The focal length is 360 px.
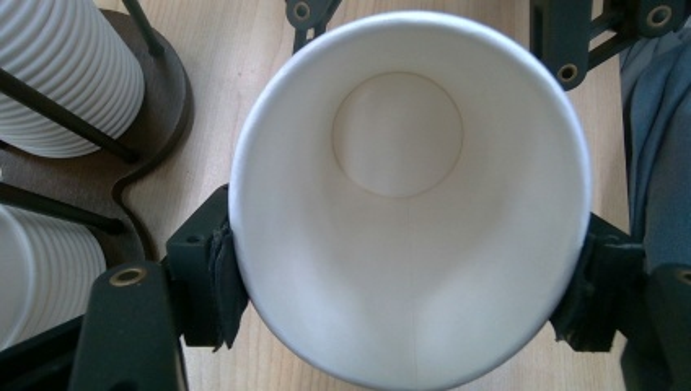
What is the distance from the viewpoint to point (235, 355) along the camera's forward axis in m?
0.182

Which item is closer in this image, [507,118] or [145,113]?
[507,118]

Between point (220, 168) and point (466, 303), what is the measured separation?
15.8 centimetres

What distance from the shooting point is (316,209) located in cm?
10.9

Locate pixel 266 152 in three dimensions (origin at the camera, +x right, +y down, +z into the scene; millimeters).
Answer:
(-18, -10, 79)

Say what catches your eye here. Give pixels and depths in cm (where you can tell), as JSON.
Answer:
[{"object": "cup", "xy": [408, 163], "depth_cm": 14.0}, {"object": "dark wire holder", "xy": [154, 90]}]

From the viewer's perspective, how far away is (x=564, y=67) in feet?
0.306

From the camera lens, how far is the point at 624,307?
6.9cm

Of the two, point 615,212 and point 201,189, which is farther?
point 615,212

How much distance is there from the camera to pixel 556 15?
8.1 cm

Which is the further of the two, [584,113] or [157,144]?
[584,113]

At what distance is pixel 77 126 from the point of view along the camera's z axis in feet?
0.462

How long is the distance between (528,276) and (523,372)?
0.507ft

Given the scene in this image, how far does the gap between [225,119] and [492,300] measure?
17.8 cm

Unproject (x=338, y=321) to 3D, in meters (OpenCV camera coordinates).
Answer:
(-0.002, 0.031, 0.087)

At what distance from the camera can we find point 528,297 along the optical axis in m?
0.078

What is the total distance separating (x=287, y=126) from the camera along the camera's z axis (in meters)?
0.084

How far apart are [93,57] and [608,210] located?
0.295m
